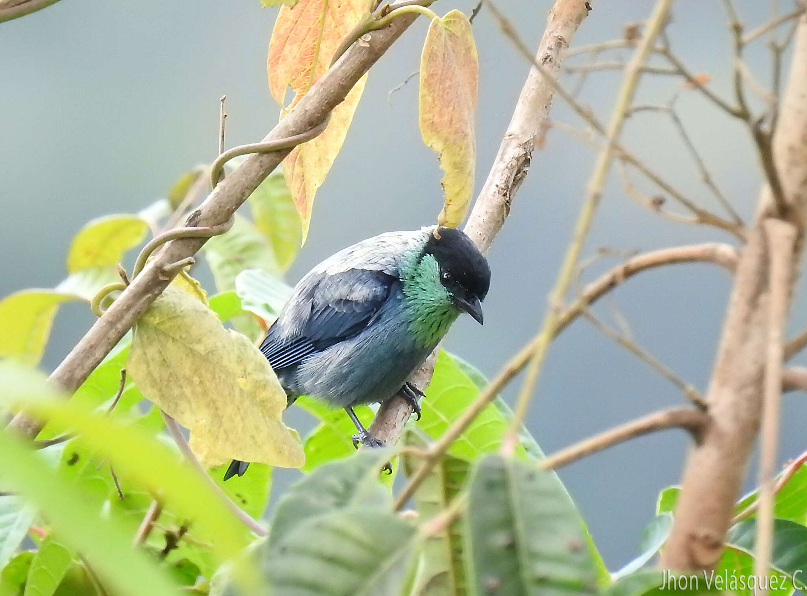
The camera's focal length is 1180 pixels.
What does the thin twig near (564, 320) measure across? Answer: about 7 millimetres
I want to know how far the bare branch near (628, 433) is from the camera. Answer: about 377 millimetres
